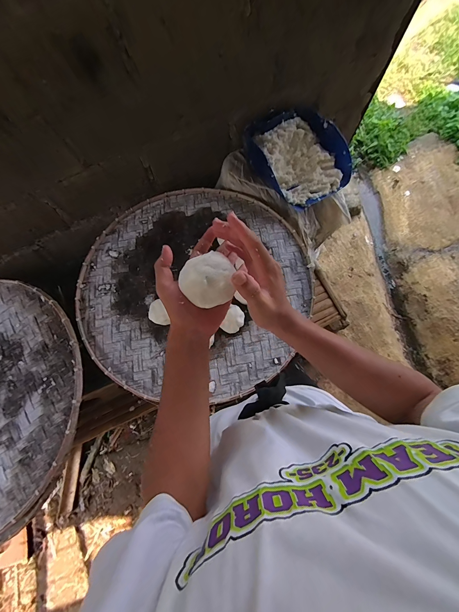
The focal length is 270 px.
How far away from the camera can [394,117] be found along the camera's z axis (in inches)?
65.42

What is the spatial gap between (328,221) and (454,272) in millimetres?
944

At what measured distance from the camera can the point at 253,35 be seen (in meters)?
0.66

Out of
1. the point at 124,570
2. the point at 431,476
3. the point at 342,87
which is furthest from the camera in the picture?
the point at 342,87

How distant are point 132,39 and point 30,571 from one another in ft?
6.07

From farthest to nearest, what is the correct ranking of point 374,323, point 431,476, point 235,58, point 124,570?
point 374,323 > point 235,58 > point 124,570 > point 431,476

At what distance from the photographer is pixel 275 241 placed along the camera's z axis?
33.91 inches

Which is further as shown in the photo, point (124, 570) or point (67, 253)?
point (67, 253)

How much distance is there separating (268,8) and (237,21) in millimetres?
84

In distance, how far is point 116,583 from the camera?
0.22 metres

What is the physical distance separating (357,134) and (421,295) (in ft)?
3.49

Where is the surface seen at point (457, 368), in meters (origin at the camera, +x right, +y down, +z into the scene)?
(1.138, 0.310, 1.326)

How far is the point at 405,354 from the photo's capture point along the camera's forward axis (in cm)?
142.2

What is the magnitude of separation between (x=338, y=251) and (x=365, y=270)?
0.620ft

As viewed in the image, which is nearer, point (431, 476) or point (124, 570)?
point (431, 476)

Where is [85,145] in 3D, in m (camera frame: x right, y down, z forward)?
(-0.390, -0.437, 0.722)

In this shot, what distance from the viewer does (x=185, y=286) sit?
34.8 centimetres

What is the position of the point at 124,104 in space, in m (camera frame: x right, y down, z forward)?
(-0.267, -0.513, 0.676)

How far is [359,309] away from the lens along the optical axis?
4.685 ft

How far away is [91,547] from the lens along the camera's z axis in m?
1.13

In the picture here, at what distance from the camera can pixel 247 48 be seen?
2.242 feet

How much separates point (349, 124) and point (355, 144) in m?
0.68

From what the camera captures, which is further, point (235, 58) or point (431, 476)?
point (235, 58)
